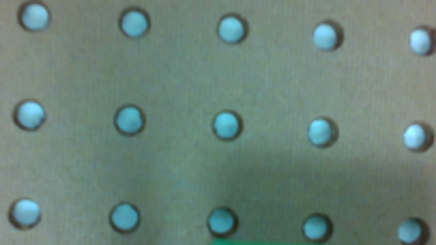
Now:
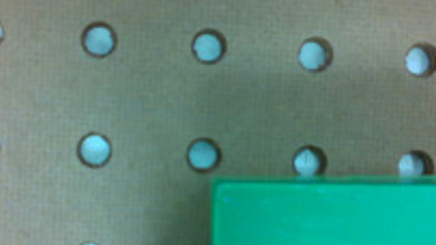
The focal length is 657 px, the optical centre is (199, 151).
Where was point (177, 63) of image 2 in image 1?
[199, 140]
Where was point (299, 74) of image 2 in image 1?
[308, 149]
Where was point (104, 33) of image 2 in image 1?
[134, 113]
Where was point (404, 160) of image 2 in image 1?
[404, 225]
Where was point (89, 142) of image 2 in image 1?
[120, 211]
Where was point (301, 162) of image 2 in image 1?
[311, 226]
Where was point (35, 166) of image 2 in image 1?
[72, 233]
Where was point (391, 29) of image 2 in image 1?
[391, 109]
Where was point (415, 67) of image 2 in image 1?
[412, 142]
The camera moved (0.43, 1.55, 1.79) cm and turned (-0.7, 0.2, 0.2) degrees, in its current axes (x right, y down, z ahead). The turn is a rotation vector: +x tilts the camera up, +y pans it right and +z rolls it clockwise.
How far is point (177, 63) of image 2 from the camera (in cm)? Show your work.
Match in image 1: (199, 140)
Lens distortion: small
Corrected for the turn = (199, 140) rotated by (0.7, -0.2, -0.2) degrees = (197, 132)
Shift in y = 132 - 63 = 69 px
Pixels from centre = 132 - 151 = -19 px
Depth = (focal length * move down - pixels from centre * move ahead) / shift = (657 * 1.55 - (-19) * 1.79) / 69 = (1018.35 - (-34.01)) / 69 = 1052.36 / 69 = 15.3 cm
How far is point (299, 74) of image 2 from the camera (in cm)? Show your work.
Match in image 1: (308, 149)
Lens distortion: small
Corrected for the turn = (308, 149) rotated by (0.7, -0.2, -0.2) degrees = (306, 141)
Shift in y = 141 - 74 = 67 px
Pixels from centre = 141 - 151 = -10 px
Depth = (focal length * move down - pixels from centre * move ahead) / shift = (657 * 1.55 - (-10) * 1.79) / 67 = (1018.35 - (-17.9)) / 67 = 1036.25 / 67 = 15.5 cm
